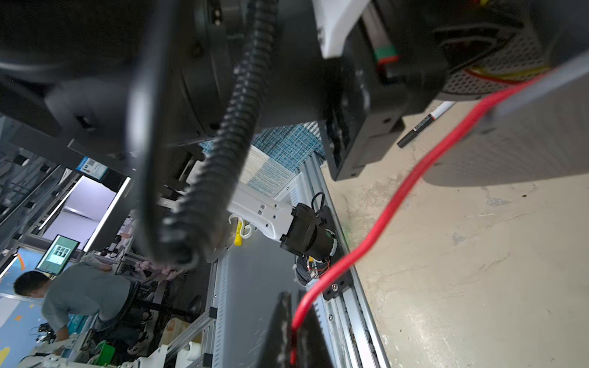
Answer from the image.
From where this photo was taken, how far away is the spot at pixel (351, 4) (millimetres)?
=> 70 millimetres.
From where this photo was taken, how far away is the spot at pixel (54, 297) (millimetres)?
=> 2058 millimetres.
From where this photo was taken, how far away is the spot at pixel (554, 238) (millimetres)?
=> 296 millimetres.
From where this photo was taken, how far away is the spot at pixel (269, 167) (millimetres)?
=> 807 millimetres.
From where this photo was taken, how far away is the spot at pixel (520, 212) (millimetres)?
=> 330 millimetres.
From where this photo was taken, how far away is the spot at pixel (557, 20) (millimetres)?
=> 105 millimetres.
